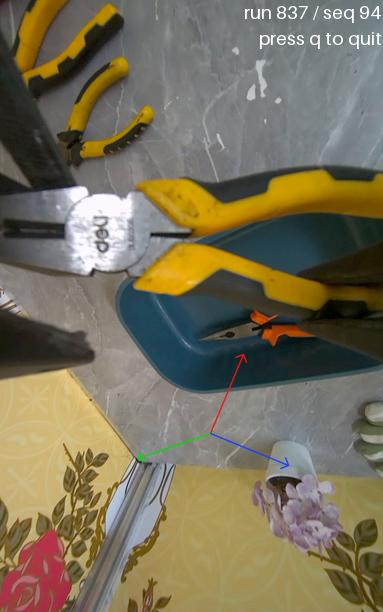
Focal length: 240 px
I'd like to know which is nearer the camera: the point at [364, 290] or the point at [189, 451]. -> the point at [364, 290]
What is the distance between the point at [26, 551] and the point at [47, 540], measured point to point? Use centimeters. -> 3.3cm
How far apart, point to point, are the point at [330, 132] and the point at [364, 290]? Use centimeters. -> 18.9cm
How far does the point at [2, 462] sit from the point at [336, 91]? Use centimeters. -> 58.9cm
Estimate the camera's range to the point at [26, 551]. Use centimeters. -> 35.8cm
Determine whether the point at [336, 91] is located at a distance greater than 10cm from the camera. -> yes
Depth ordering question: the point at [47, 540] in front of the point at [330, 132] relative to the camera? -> no
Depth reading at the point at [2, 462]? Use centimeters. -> 36.1cm
